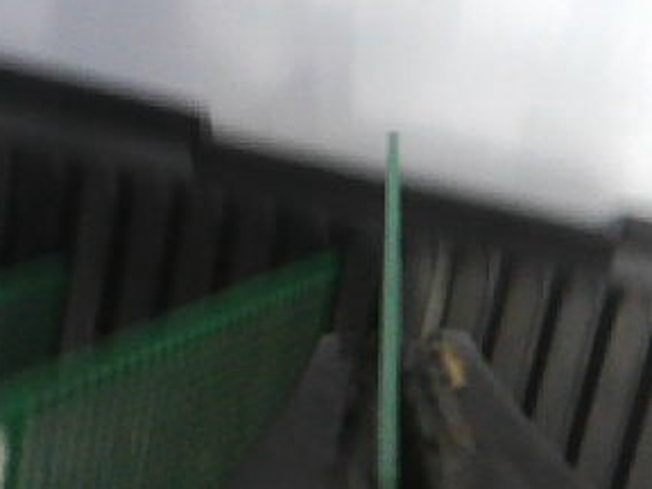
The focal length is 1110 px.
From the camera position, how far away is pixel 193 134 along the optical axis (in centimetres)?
22.4

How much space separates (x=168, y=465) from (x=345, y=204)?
6.0cm

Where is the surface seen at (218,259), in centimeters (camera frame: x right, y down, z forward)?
(-1.9, 0.2, 19.6)

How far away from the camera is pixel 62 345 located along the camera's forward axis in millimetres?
201

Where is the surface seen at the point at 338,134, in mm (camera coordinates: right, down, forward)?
(3, -22, 224)

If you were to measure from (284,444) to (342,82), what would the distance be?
0.132 meters

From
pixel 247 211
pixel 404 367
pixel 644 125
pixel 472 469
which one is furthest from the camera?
pixel 644 125

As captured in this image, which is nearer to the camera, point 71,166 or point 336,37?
point 71,166

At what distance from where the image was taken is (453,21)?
0.712 ft

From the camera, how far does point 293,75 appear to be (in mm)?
223

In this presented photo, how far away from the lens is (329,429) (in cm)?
10.3

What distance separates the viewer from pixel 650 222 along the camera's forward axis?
0.220 m

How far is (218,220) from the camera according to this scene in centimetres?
19.5

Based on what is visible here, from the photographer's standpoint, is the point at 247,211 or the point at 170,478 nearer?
the point at 170,478

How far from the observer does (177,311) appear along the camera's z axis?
7.83 inches

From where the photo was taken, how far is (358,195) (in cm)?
20.8

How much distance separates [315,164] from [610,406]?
73 millimetres

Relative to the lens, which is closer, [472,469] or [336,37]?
[472,469]

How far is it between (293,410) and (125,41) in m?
0.136

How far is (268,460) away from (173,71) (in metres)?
0.142

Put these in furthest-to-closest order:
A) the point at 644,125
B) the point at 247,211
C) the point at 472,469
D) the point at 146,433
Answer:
the point at 644,125 → the point at 247,211 → the point at 146,433 → the point at 472,469

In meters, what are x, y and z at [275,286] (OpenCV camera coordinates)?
(-0.008, 0.007, 0.181)

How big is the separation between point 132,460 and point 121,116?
0.088 m
